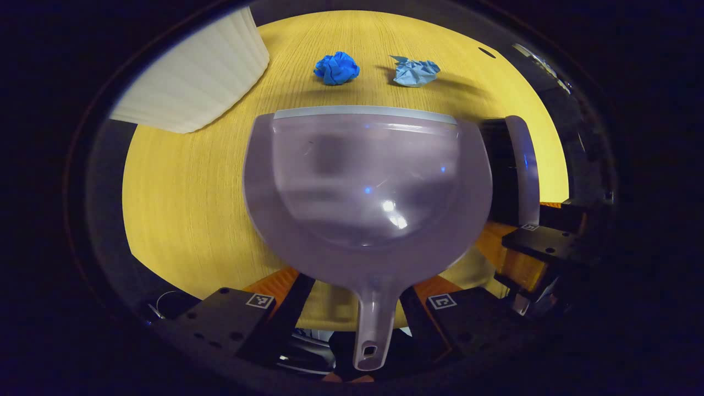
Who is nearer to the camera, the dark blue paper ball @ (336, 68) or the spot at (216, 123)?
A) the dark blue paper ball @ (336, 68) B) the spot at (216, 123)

A) the dark blue paper ball @ (336, 68)

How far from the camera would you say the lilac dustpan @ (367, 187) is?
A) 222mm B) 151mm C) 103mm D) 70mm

B) 151mm

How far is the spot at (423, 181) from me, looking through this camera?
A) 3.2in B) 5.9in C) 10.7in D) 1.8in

B) 5.9in

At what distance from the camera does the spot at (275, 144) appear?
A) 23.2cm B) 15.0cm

B) 15.0cm

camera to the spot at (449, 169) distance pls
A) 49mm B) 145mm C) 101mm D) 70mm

B) 145mm

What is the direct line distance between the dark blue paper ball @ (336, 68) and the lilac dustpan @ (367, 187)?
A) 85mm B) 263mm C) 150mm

C) 150mm

